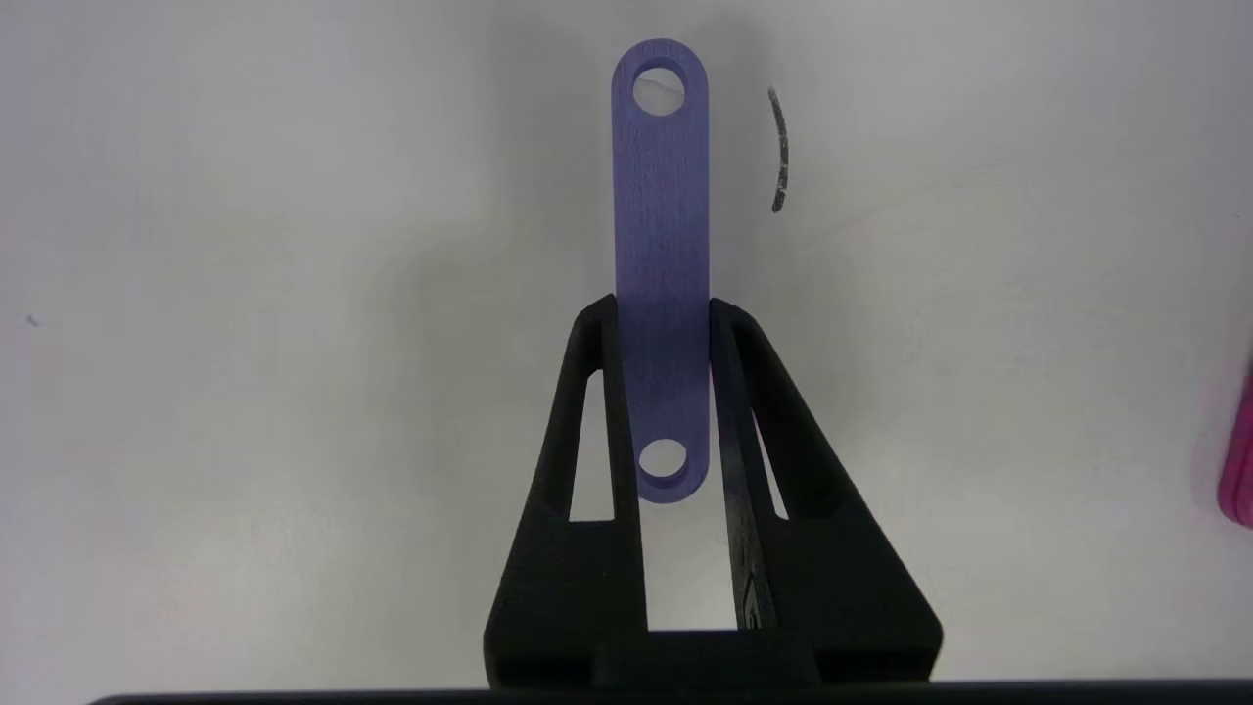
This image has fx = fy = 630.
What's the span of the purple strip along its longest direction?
9.4 cm.

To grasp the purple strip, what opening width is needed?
1.8 cm.

